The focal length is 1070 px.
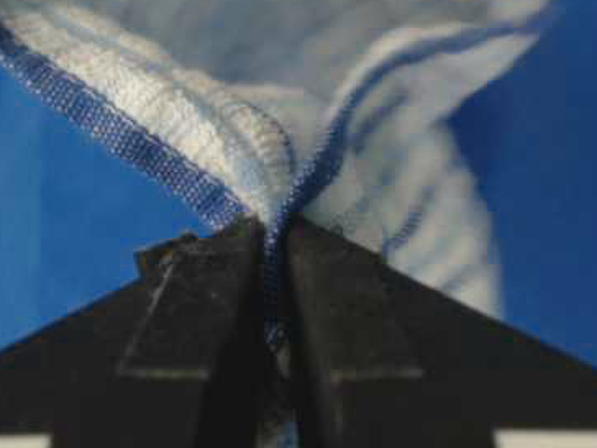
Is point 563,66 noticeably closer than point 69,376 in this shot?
No

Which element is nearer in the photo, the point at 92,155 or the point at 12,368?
the point at 12,368

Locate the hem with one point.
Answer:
[186,171]

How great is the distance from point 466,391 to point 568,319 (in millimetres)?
257

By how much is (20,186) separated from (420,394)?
272 mm

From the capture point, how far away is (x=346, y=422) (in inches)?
3.31

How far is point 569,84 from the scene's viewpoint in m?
0.349

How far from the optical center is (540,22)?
34.7cm

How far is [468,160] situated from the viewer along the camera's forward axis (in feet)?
1.128

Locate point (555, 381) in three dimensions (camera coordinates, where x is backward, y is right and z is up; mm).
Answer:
(-88, 21, -13)

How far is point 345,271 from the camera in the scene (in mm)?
122

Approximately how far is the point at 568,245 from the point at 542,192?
19 mm

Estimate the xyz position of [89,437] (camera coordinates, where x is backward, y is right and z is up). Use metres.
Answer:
(-0.080, -0.016, -0.016)

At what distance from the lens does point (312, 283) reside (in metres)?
0.119

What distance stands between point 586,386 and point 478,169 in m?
0.260

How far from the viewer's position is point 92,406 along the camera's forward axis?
84 mm

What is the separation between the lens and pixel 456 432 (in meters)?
0.081
